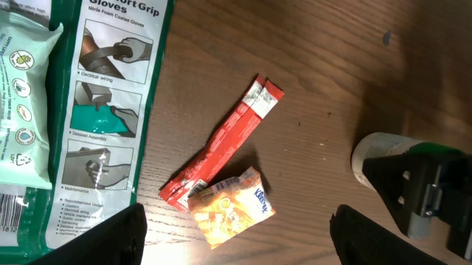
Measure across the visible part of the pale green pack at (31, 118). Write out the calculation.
Real span: about 12.3 cm
Edge pixels: (31, 20), (31, 186)
Span in the image = 186 - 20 = 166 px
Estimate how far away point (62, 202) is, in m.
0.197
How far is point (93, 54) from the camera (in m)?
0.185
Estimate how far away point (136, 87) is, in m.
0.200
